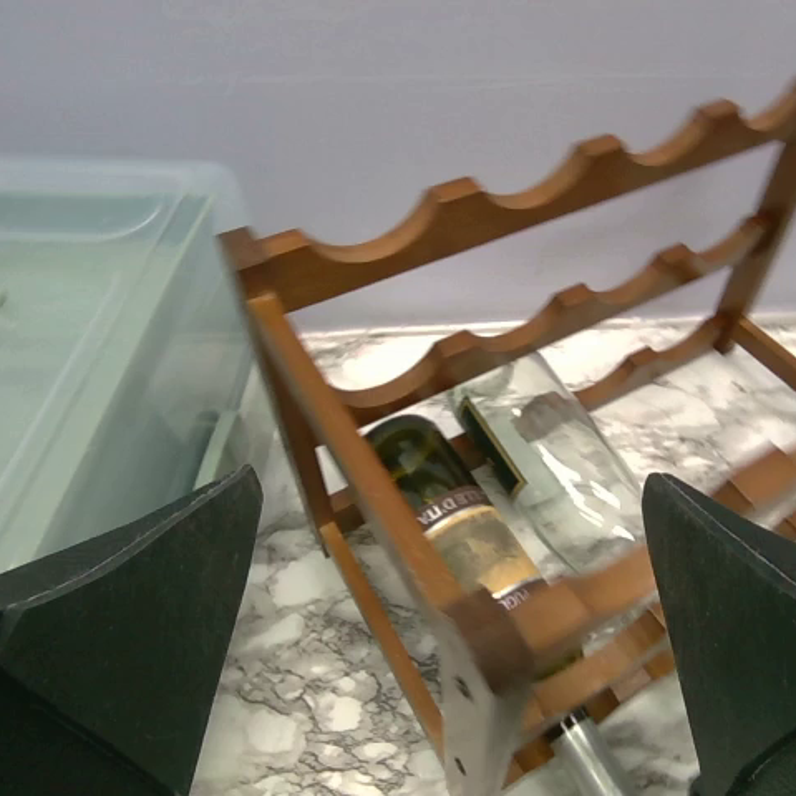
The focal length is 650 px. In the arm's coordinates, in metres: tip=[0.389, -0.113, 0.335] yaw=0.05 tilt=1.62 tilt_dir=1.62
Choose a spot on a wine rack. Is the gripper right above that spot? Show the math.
Wine rack: pixel (491, 720)
Where the gripper would land: (446, 598)
Offset right in the picture ~ 0.015 m
Offset up in the picture ~ -0.025 m
Picture right, in the arm's axes = (cos(yaw), sin(yaw)) = (cos(0.05), sin(0.05)) = (0.999, 0.050)
Picture up, in the arm's axes = (-sin(yaw), cos(yaw)) = (-0.050, 0.999)
Move = offset right * picture right + offset up * picture up = 0.015 * (0.999, 0.050) + (-0.025) * (-0.050, 0.999) = (0.016, -0.024) m
New position = tip + move = (0.389, -0.113) + (0.016, -0.024) = (0.405, -0.137) m
Distance to move = sqrt(0.016**2 + (-0.024)**2) = 0.029 m
Lined up (within 0.02 m)? 0.029 >= 0.02, so no
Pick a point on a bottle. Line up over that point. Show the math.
Bottle: pixel (458, 514)
Where the gripper would land: (446, 598)
Offset right in the picture ~ 0.006 m
Offset up in the picture ~ 0.140 m
Picture right, in the arm's axes = (cos(yaw), sin(yaw)) = (cos(0.05), sin(0.05)) = (0.999, 0.050)
Picture up, in the arm's axes = (-sin(yaw), cos(yaw)) = (-0.050, 0.999)
Move = offset right * picture right + offset up * picture up = 0.006 * (0.999, 0.050) + 0.140 * (-0.050, 0.999) = (-0.001, 0.140) m
New position = tip + move = (0.389, -0.113) + (-0.001, 0.140) = (0.388, 0.027) m
Distance to move = sqrt((-0.001)**2 + 0.140**2) = 0.140 m
Already lined up (within 0.02 m)? 0.140 >= 0.02, so no
